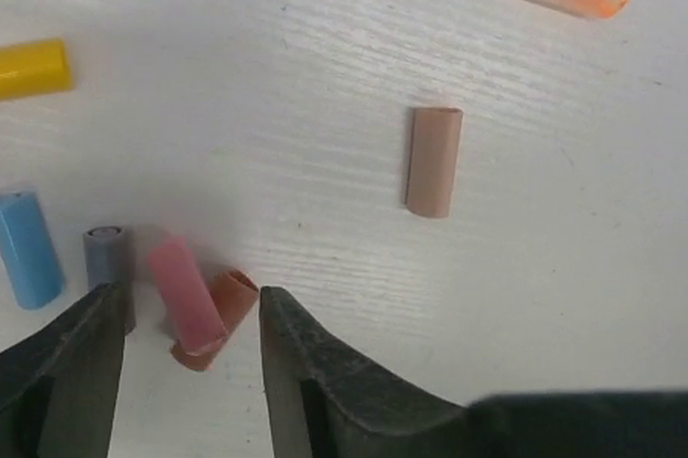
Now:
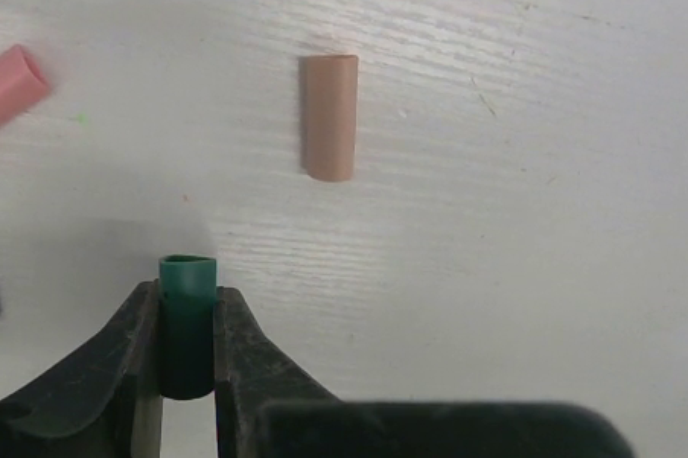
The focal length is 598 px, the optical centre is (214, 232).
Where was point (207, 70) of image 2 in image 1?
[329, 116]
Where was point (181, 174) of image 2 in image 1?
[298, 204]
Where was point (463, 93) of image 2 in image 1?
[547, 145]
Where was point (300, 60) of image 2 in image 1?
[410, 110]
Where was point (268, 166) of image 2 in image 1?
[373, 201]
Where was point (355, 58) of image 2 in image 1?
[460, 112]
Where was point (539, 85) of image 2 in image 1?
[614, 141]
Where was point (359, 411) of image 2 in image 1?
on the gripper
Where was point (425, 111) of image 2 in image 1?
[512, 159]
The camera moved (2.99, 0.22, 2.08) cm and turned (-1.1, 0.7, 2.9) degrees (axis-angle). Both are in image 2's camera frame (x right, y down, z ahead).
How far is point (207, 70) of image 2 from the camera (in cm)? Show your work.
Same point in image 1: (329, 116)
Lens distortion: small
Without the rotation = (329, 116) rotated by (1.1, -0.7, -2.9) degrees = (316, 99)
Disparity in x = 316 - 207 = 109 px
Pixels from centre = 316 - 214 = 102 px
Depth = (focal length * move right - pixels from centre * move ahead) / disparity = (598 * 2.99 - 102 * 2.08) / 109 = (1788.02 - 212.16) / 109 = 1575.86 / 109 = 14.5 cm
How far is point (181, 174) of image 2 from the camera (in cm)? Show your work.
Same point in image 1: (298, 204)
Lens distortion: small
Without the rotation = (298, 204) rotated by (1.1, -0.7, -2.9) degrees = (289, 189)
Disparity in x = 289 - 181 = 108 px
Pixels from centre = 289 - 214 = 75 px
Depth = (focal length * move right - pixels from centre * move ahead) / disparity = (598 * 2.99 - 75 * 2.08) / 108 = (1788.02 - 156) / 108 = 1632.02 / 108 = 15.1 cm
